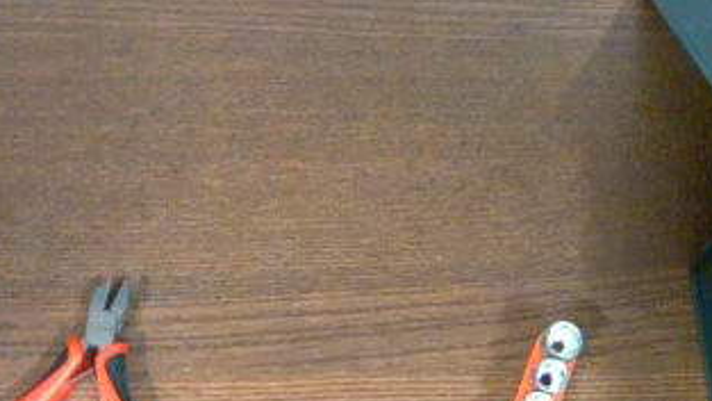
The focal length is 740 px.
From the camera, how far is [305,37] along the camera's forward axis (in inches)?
15.23

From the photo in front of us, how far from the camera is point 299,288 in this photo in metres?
0.33

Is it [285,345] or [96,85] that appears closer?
[285,345]

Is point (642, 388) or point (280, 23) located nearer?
point (642, 388)

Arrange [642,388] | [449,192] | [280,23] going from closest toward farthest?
[642,388]
[449,192]
[280,23]

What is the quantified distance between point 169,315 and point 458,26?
0.20 metres

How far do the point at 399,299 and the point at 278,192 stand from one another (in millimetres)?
75

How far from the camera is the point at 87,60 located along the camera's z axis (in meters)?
0.38

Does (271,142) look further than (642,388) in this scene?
Yes

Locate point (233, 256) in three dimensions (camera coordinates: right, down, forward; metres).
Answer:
(-0.053, 0.025, 0.334)

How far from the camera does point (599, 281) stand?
321 mm

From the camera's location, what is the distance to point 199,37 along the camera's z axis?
388 millimetres

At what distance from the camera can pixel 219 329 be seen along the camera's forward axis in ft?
1.04

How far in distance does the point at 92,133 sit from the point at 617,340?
258 millimetres

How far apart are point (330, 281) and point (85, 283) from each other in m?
0.10

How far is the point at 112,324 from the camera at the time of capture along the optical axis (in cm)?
31.1

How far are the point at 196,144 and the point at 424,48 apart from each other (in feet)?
0.40

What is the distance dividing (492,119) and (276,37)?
11.6 centimetres

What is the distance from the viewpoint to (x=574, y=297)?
318 mm

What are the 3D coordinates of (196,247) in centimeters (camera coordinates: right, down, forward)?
(-6.9, 2.1, 33.7)

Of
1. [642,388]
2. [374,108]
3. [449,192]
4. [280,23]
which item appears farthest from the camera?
[280,23]

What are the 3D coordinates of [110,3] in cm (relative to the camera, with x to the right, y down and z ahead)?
(-12.0, -9.7, 40.0)

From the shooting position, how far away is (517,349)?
12.14 inches
